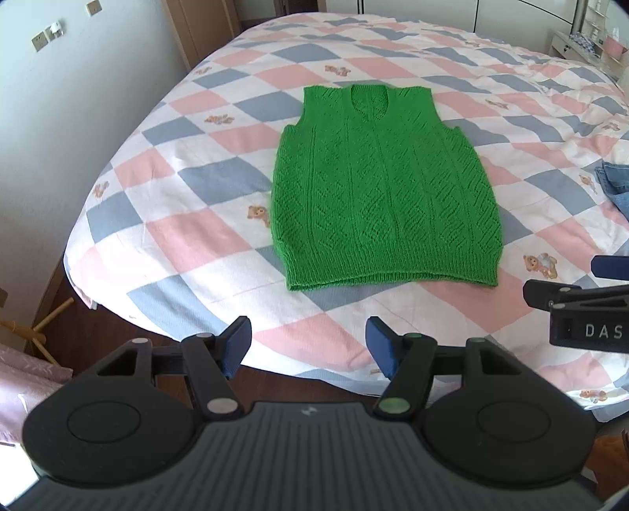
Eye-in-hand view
The checked bed at [165, 189] is at a depth of 52.6 cm.
Depth-wise, the spot at [65, 255] exceeds the green knitted vest at [383, 189] by 7.1 cm.
The spot at [405, 114] lies at a distance from the green knitted vest at [383, 189] of about 27.0 cm.
The spot at [219, 47] is at a depth of 183.3 cm.
The distance between the lens and the spot at [408, 42] is 85.6 cm.
